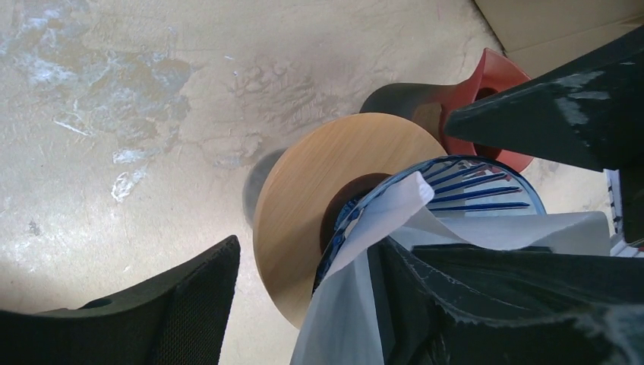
Of the spot at pixel x=205, y=119 and the spot at pixel x=582, y=90, which sits deeper in the scene?
Answer: spot at pixel x=205, y=119
Range to the spot at pixel x=133, y=197 in cm? Digits only.
Answer: 24.6
how far is it the spot at pixel x=133, y=197 to the spot at pixel x=205, y=119
Give it in cm. Digits only.
Answer: 8.1
How far would I have to move to get from the spot at pixel x=582, y=90 to the spot at pixel x=42, y=108 in a straight line in cm? Digits only.
Answer: 30.5
distance camera the spot at pixel x=42, y=108
Give it in cm. Digits only.
Answer: 21.9
Please compute the straight-line distance between the spot at pixel x=65, y=52 and the spot at pixel x=148, y=245. Give it in cm. Digits only.
Answer: 14.7
